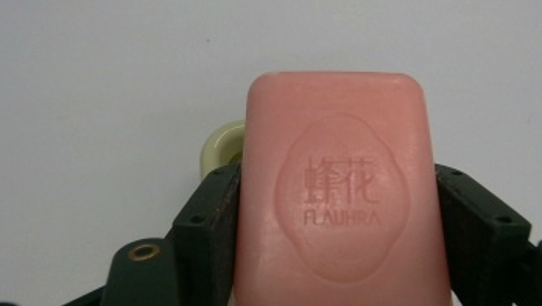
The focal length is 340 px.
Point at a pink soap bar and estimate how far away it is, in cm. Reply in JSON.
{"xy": [341, 289], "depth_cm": 7.1}
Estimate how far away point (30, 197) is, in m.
0.166
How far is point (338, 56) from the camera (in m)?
0.224
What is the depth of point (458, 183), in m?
0.083
